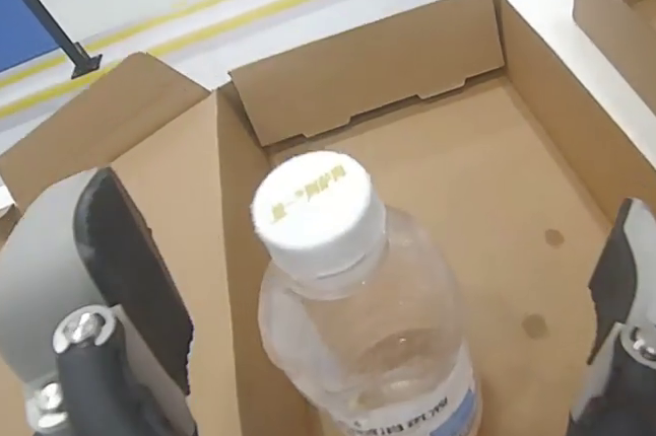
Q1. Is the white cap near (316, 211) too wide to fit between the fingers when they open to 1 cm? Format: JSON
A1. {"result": true}

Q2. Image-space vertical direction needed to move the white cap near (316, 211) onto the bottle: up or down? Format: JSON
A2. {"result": "down"}

